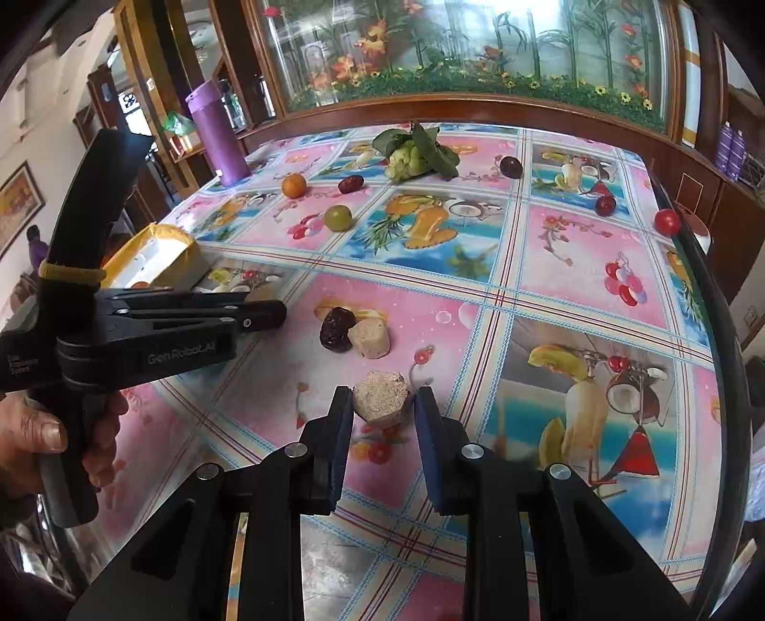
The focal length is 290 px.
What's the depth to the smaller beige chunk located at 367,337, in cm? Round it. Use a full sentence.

From the lens, the smaller beige chunk located at 367,337 is about 16 centimetres away.

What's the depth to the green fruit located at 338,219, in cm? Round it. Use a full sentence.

From the lens, the green fruit located at 338,219 is about 25 centimetres away.

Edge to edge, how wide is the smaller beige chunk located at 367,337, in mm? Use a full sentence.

The smaller beige chunk located at 367,337 is roughly 20 millimetres across.

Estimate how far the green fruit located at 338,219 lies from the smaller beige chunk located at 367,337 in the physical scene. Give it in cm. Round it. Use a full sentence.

Measured point to point, the smaller beige chunk located at 367,337 and the green fruit located at 338,219 are 14 centimetres apart.

